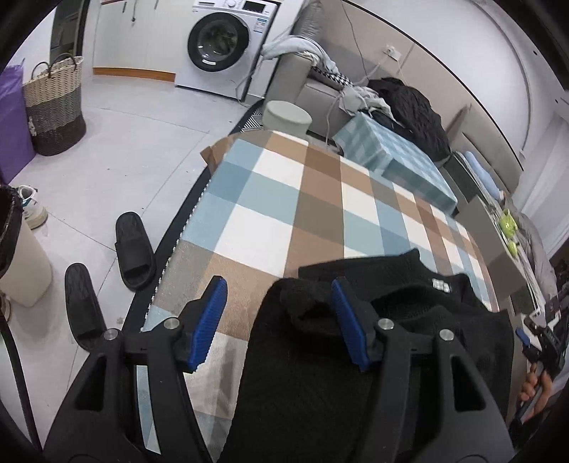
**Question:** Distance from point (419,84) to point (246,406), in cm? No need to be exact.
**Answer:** 275

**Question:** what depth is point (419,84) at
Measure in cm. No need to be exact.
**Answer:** 165

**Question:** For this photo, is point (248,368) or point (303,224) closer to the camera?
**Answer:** point (248,368)

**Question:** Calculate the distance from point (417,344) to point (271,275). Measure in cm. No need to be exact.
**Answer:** 16

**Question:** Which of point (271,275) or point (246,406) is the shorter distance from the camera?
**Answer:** point (246,406)

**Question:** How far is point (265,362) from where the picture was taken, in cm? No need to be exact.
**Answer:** 13

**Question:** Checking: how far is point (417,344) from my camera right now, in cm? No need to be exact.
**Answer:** 6

